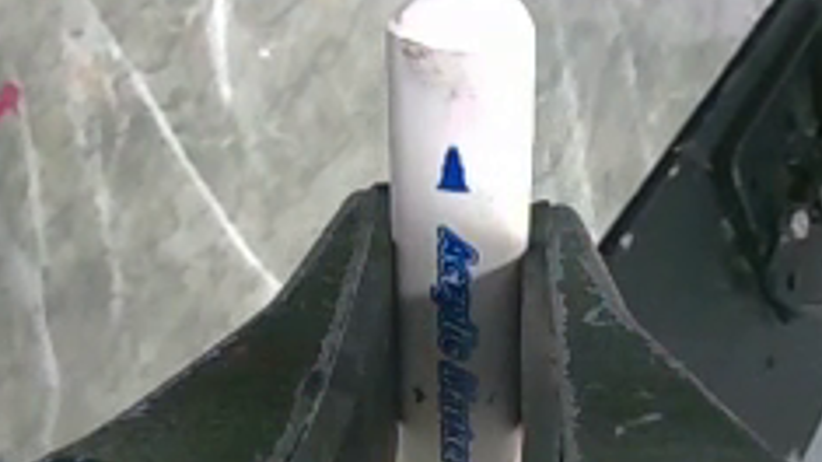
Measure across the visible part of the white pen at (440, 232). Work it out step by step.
True size ~ 1.2 cm
Endpoints: (393, 232), (526, 232)
Apparent size = 526 - 393 = 133 px
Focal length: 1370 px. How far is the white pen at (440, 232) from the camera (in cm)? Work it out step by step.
Depth = focal length * true size / apparent size = 1370 * 1.2 / 133 = 12.4 cm
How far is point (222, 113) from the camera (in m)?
0.283
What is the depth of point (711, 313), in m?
0.434
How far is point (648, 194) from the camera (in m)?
0.421
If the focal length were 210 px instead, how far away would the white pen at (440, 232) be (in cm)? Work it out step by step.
Depth = focal length * true size / apparent size = 210 * 1.2 / 133 = 1.9 cm
